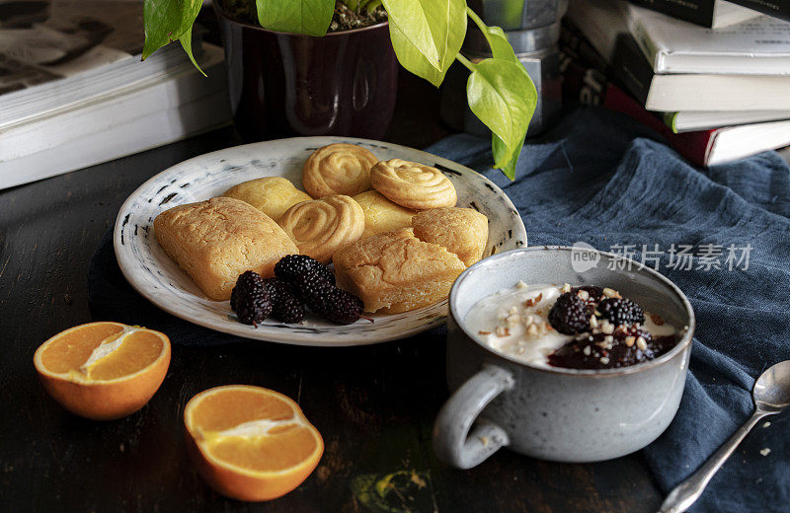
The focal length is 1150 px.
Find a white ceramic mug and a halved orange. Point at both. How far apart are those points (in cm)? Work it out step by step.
White ceramic mug: at (556, 391), depth ≈ 54.7 cm
Halved orange: at (250, 441), depth ≈ 56.1 cm
Offset in the image plane ≈ 15.0 cm
Depth offset = 56.1 - 54.7 = 1.4 cm
Distance = √(offset in the image plane² + depth offset²) = √(15.0² + 1.4²) = 15.1 cm
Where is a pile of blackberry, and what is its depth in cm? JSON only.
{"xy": [294, 294], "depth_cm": 66.0}
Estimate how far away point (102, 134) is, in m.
0.888
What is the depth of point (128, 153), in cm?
91.4
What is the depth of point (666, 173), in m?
0.870
